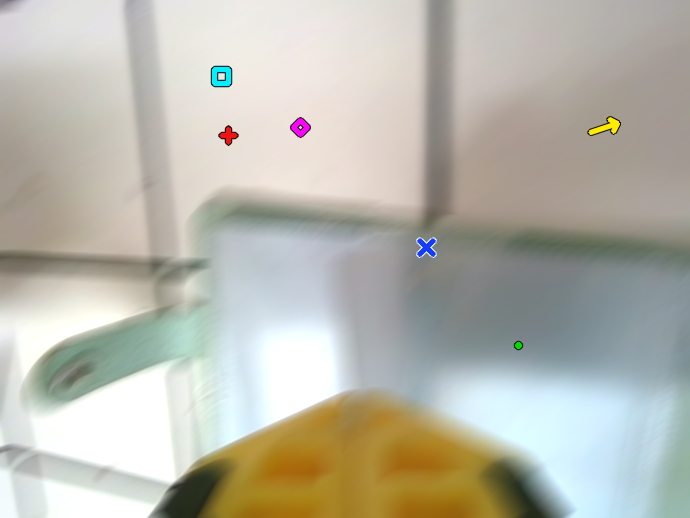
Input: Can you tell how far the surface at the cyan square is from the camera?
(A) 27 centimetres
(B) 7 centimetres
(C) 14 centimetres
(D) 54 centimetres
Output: (C)
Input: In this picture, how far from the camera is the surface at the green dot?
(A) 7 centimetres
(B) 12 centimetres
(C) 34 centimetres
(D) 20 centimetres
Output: (B)
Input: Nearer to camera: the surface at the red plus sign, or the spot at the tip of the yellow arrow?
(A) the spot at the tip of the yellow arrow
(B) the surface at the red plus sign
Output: (A)
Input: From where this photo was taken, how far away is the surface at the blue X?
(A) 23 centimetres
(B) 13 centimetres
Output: (B)
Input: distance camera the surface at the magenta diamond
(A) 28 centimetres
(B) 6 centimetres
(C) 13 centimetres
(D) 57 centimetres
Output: (C)
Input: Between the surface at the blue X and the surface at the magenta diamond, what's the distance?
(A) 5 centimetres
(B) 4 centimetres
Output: (A)
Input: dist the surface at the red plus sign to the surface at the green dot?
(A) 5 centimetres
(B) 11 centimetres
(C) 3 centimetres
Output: (B)
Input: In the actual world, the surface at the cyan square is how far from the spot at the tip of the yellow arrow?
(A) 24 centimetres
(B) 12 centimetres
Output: (B)
